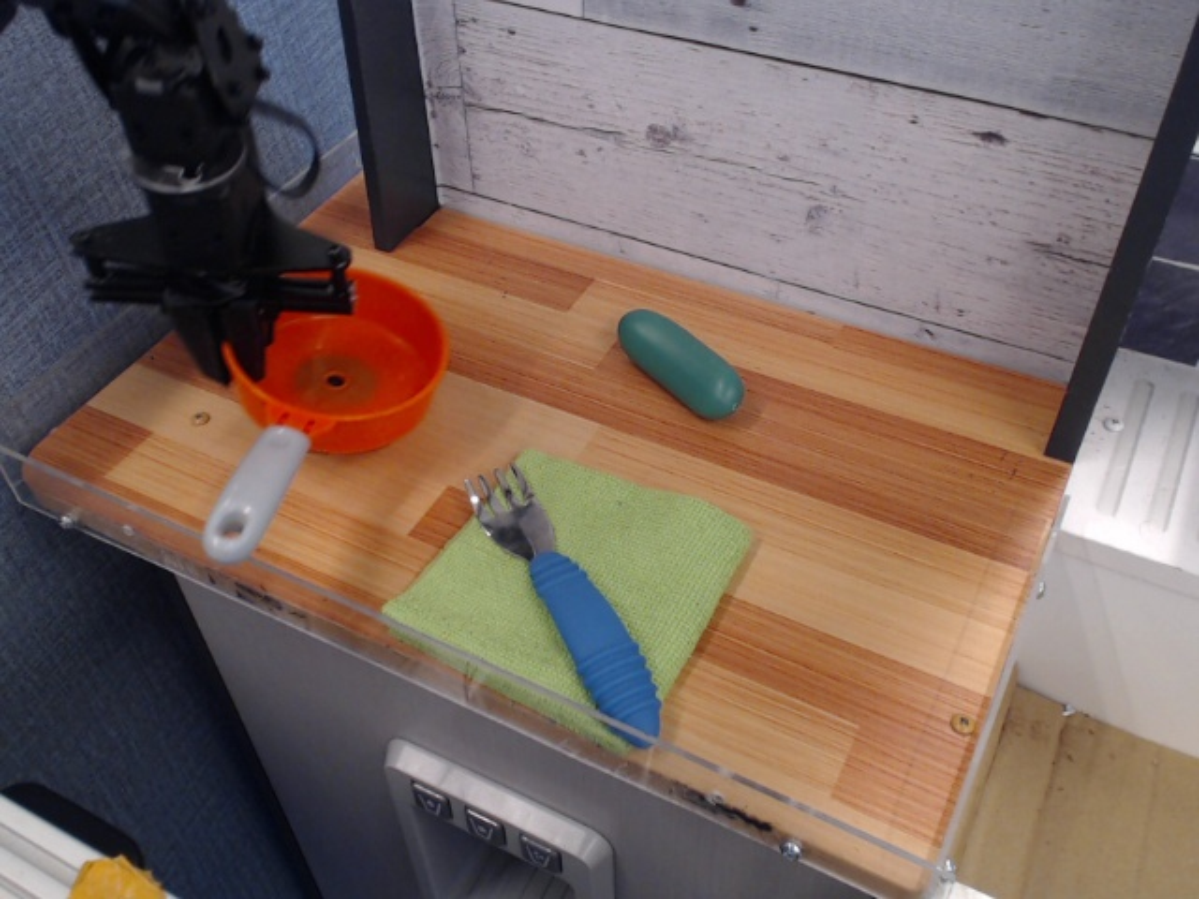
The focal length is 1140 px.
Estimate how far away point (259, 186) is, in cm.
43.6
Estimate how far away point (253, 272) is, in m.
0.423
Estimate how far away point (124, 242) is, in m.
0.424
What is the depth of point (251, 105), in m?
0.389
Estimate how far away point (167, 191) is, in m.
0.380
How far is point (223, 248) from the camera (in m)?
0.412
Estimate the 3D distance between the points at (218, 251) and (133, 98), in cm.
6.6
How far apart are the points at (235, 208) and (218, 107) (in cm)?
3.9
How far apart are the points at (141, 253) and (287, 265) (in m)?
0.054
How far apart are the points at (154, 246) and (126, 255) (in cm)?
1.1
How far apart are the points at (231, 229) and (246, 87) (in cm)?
5.1
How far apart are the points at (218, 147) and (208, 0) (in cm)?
5.4
